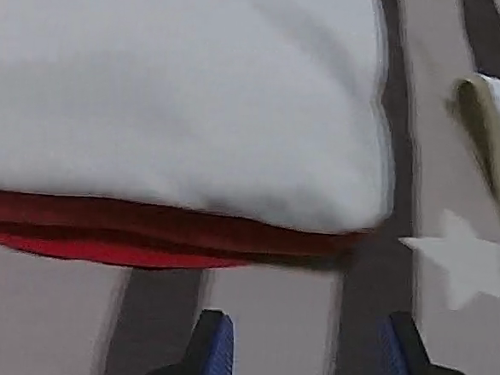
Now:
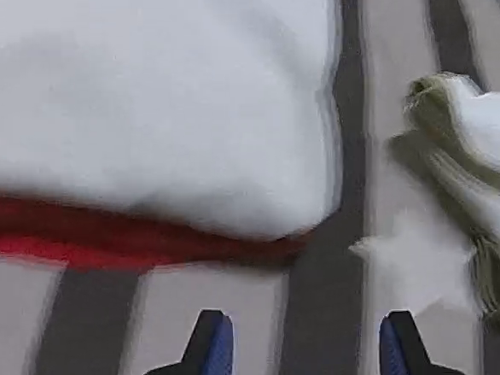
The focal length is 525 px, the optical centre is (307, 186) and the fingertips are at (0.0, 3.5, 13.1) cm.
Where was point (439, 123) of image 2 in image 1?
[479, 123]
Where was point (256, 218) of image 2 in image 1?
[316, 218]
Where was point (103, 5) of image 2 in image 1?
[161, 16]
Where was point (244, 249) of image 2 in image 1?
[306, 248]
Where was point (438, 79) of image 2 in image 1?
[476, 82]
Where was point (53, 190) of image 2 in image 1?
[116, 194]
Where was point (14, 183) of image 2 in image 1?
[77, 188]
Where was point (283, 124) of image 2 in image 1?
[337, 129]
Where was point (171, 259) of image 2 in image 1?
[234, 258]
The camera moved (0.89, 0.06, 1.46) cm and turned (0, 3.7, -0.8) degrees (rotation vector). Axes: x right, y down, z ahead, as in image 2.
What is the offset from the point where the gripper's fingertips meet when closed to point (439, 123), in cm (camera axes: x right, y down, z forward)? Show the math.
In image 1: (479, 123)
Lens distortion: small
Without the rotation = (479, 123) rotated by (0, -3.7, 0.8) degrees = (443, 126)
Shift in x = 443 - 439 = 4 px, too small to triangulate
Estimated depth ~ 30.1 cm
Right of the camera ~ 7.8 cm
Down from the camera ~ -3.7 cm
From the fingertips = (right, down, depth) - fingertips = (7.8, -3.7, 30.1) - (0.0, 3.5, 13.1) = (7.8, -7.2, 17.0) cm
Would closing now pinch that exact spot? no
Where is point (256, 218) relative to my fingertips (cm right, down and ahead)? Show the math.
In image 1: (316, 218)
Lens distortion: small
Without the rotation = (316, 218) rotated by (0, -3.7, 0.8) degrees = (282, 218)
Shift in x = 282 - 256 = 26 px
Pixels from centre = 282 - 307 = -25 px
Depth = (focal length * move right - pixels from centre * move ahead) / shift = (525 * 0.89 - (-25) * 1.46) / 26 = (467.25 - (-36.5)) / 26 = 503.75 / 26 = 19.4 cm
Right of the camera = (x - centre x) * depth / focal length = (256 - 307) * 19.4 / 525 = -1.9 cm
Down from the camera = (y - centre y) * depth / focal length = (218 - 186) * 19.4 / 525 = 1.2 cm
From the fingertips = (right, down, depth) - fingertips = (-1.9, 1.2, 19.4) - (0.0, 3.5, 13.1) = (-1.9, -2.3, 6.3) cm
Would closing now pinch that exact spot? no
